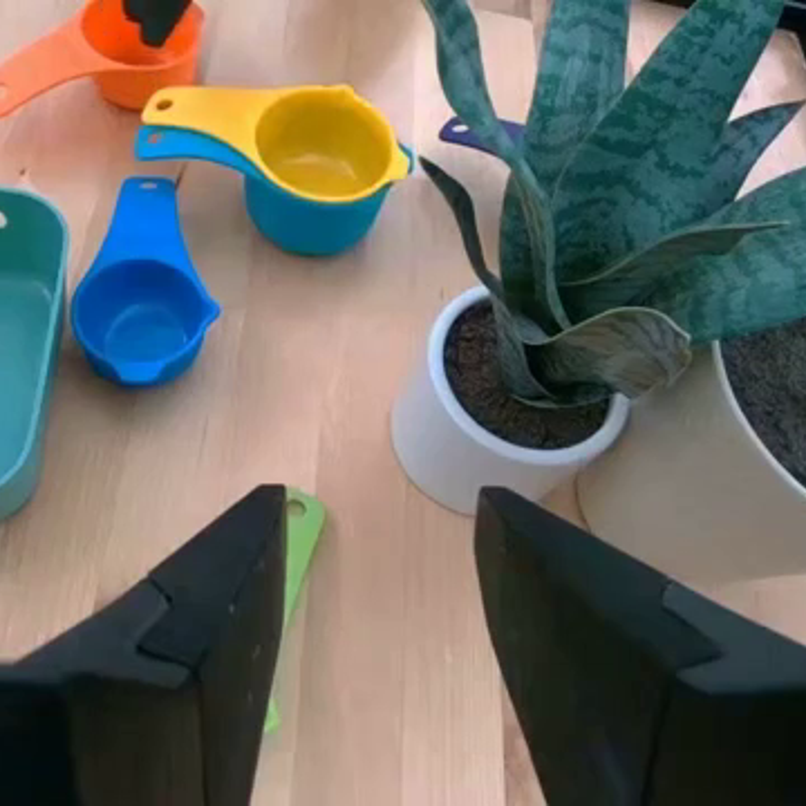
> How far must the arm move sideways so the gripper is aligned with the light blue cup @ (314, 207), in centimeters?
left: 1.0 centimeters
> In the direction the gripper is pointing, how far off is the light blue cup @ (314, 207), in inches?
11.8 inches
